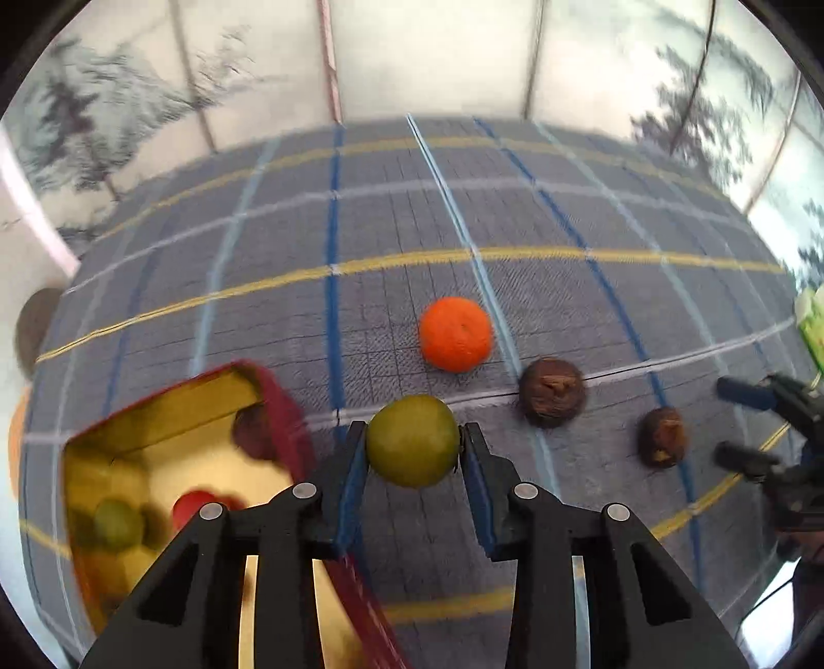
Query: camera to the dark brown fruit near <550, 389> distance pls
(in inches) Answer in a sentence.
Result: The camera sees the dark brown fruit near <550, 389> at a depth of 5.9 in.
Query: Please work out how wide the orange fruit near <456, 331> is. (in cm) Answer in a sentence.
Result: The width of the orange fruit near <456, 331> is 3.9 cm.
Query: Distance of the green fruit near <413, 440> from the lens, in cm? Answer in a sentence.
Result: The green fruit near <413, 440> sits 10.3 cm from the camera.
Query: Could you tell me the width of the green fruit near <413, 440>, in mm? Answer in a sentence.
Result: The green fruit near <413, 440> is approximately 33 mm in width.
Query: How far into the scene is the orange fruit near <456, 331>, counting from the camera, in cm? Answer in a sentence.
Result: The range from the camera to the orange fruit near <456, 331> is 15.9 cm.
